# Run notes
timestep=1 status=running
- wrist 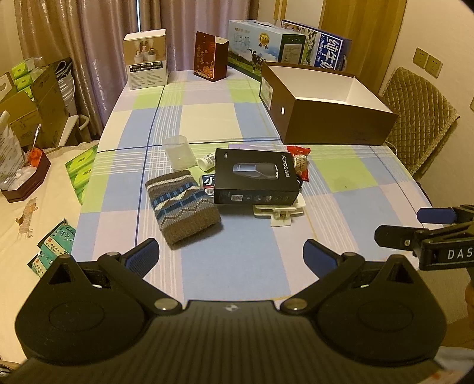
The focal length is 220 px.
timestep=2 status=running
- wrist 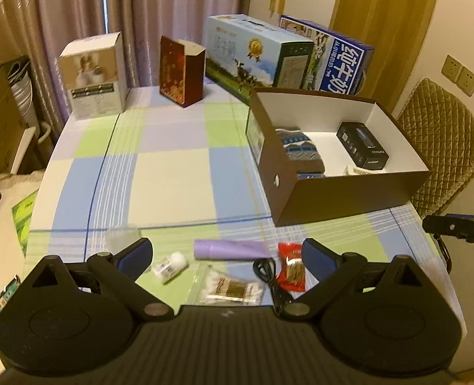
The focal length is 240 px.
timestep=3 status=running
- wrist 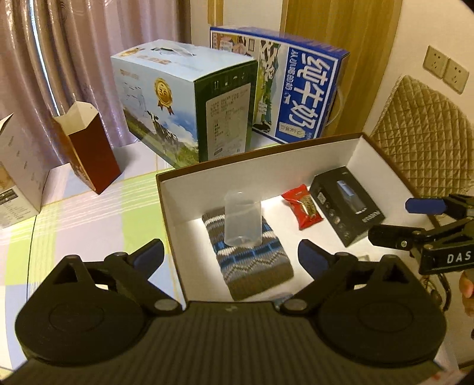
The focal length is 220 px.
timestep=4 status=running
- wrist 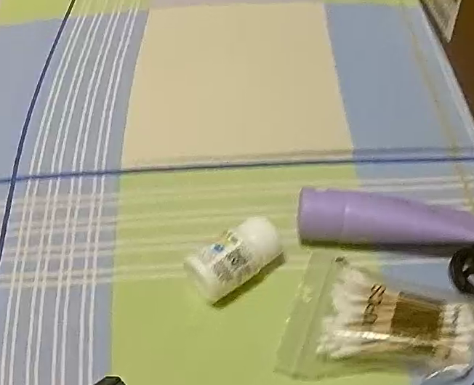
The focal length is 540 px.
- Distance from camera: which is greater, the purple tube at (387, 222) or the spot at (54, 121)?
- The spot at (54, 121) is farther.
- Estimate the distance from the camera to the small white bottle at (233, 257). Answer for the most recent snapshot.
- Looks like 0.268 m.
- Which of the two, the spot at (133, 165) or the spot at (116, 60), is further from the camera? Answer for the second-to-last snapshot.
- The more distant is the spot at (133, 165).
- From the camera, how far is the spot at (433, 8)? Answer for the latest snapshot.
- The depth is 0.415 m.
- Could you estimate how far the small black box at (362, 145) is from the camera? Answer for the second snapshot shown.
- 0.495 m from the camera.
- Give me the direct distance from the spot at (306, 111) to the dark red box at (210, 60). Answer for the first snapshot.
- They're about 0.404 m apart.
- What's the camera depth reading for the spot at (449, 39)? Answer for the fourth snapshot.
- It's 0.388 m away.
